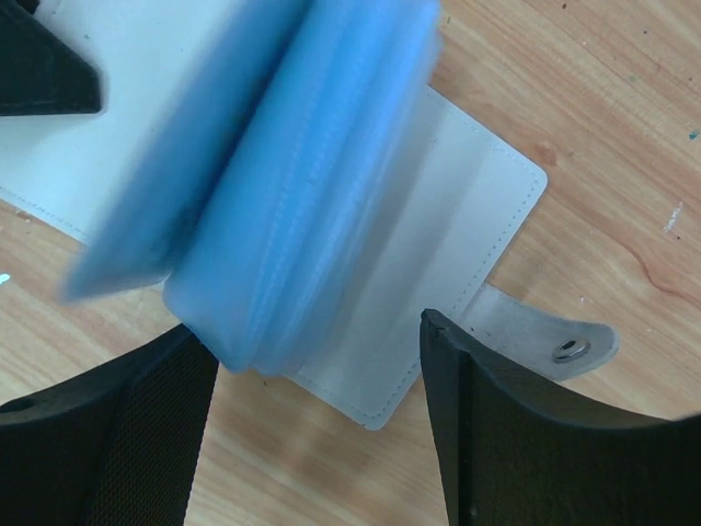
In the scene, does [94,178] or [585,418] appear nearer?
[585,418]

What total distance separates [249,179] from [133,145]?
0.063 metres

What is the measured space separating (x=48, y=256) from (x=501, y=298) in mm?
154

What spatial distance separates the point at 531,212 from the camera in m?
0.162

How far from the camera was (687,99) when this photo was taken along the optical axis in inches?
6.42

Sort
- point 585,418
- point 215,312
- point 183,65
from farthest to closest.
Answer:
point 183,65
point 215,312
point 585,418

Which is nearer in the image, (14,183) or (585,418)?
(585,418)

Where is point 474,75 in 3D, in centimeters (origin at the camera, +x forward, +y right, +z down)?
(15.8, 4.2, -6.3)

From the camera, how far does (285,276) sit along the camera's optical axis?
0.105 metres

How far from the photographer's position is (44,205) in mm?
150

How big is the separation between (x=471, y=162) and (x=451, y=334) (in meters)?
0.068

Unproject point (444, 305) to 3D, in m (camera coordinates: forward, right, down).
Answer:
(0.163, 0.032, 0.015)

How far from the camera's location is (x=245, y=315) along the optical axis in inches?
4.18

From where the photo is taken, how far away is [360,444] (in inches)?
6.48

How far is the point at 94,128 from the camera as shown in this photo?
14.6 centimetres

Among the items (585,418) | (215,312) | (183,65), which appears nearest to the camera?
(585,418)

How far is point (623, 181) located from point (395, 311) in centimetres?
9.1

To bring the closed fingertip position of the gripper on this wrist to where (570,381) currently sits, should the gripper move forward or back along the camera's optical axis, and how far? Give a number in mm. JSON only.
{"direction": "forward", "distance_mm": 19}

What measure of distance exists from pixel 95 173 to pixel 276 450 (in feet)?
0.362

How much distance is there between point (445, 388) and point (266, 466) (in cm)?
8.1

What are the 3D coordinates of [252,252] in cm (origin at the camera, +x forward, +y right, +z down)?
(10.5, -2.2, -0.2)

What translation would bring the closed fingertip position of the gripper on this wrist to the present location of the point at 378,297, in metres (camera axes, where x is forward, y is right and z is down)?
(0.012, 0.019, -0.007)

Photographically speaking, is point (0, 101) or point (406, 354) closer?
point (0, 101)

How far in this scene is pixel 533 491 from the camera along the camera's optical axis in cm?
6.4

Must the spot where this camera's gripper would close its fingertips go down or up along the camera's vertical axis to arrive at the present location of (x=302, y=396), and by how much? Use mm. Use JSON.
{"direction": "down", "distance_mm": 27}

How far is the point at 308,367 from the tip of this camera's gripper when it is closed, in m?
0.021

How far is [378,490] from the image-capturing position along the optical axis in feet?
0.545
